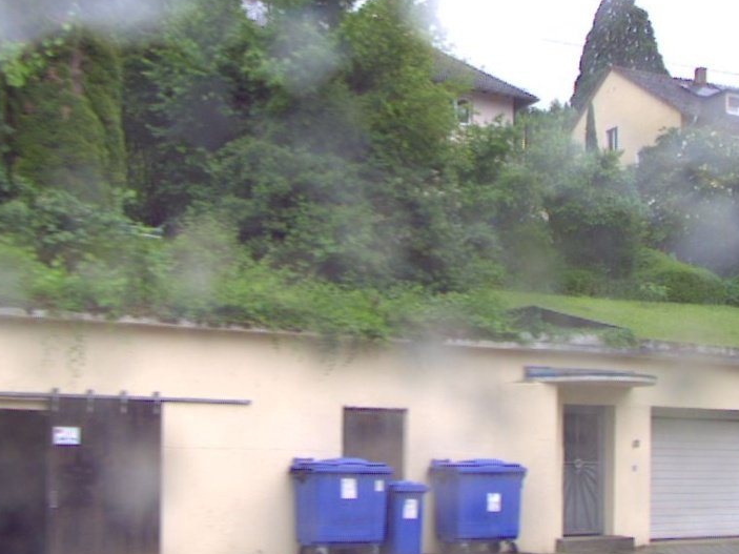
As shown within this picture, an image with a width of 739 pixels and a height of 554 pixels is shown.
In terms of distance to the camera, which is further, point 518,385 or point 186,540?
point 518,385

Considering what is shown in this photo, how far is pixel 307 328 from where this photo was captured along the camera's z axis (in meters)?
14.1

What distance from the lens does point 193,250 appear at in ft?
49.5

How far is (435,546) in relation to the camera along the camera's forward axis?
49.2 feet

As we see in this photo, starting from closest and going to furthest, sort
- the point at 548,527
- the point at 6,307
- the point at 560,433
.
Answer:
the point at 6,307
the point at 548,527
the point at 560,433

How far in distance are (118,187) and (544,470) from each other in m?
7.81

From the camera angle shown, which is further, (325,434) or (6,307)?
(325,434)

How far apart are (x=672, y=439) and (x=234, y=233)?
822 centimetres

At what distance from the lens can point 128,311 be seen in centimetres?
1284

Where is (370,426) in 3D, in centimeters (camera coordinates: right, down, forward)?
(1, 205, 1481)

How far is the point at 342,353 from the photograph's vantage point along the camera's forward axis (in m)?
14.6

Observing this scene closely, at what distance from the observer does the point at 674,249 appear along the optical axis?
44179 millimetres

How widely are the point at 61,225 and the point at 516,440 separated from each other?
24.2 ft

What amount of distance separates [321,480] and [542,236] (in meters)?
23.3

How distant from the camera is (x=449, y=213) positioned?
1886 centimetres

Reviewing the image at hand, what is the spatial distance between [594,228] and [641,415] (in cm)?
1968

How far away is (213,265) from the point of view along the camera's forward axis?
1521 cm

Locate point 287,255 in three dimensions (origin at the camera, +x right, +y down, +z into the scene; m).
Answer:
(-1.29, -0.31, 16.16)

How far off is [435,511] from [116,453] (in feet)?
15.6

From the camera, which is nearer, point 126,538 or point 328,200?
point 126,538

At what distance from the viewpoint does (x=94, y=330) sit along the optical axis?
42.0 ft

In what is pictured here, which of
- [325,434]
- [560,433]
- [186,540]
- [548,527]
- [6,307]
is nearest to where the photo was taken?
[6,307]

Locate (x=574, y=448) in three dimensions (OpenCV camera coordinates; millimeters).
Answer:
(3306, 2707, 17235)
